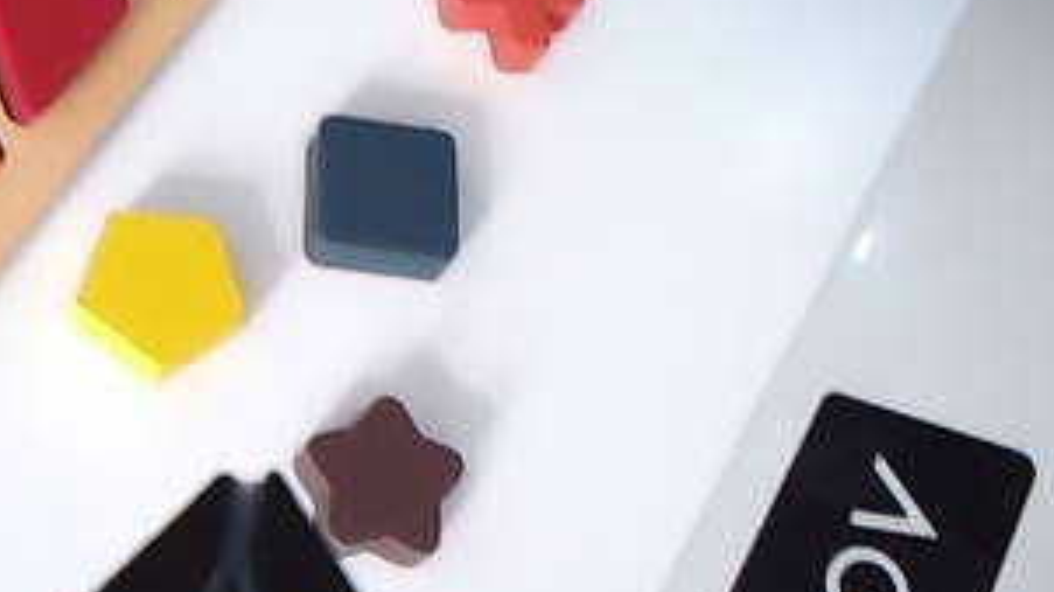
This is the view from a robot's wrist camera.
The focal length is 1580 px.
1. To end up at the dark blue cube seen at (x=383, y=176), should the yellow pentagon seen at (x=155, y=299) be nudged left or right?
right
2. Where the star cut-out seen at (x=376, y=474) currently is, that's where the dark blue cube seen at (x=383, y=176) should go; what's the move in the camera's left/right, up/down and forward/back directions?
left by 0.3cm, down by 7.4cm, back by 3.0cm
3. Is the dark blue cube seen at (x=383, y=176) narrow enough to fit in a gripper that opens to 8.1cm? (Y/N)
Y
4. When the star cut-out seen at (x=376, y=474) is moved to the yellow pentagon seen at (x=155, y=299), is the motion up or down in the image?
up
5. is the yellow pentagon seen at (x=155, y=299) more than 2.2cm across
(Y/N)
Y
